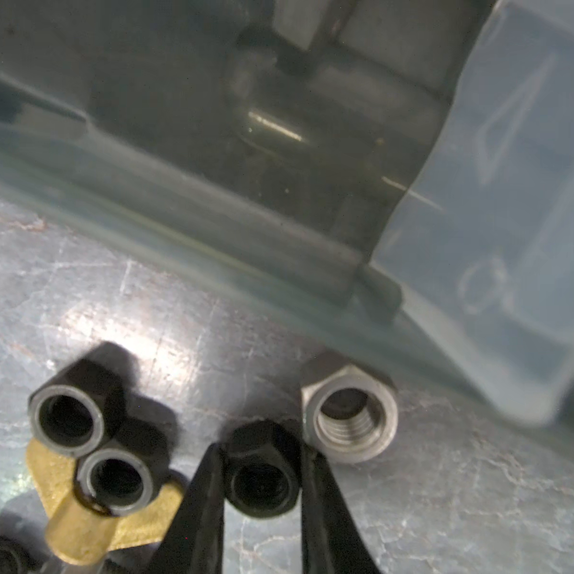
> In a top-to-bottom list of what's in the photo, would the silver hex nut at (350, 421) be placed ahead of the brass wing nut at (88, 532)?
Yes.
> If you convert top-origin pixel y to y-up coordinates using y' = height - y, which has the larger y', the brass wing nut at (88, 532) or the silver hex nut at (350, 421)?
The silver hex nut.
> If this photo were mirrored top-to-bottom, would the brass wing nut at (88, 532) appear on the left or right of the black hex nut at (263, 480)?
Left.
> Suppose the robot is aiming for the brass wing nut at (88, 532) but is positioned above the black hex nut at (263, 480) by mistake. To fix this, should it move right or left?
Left.
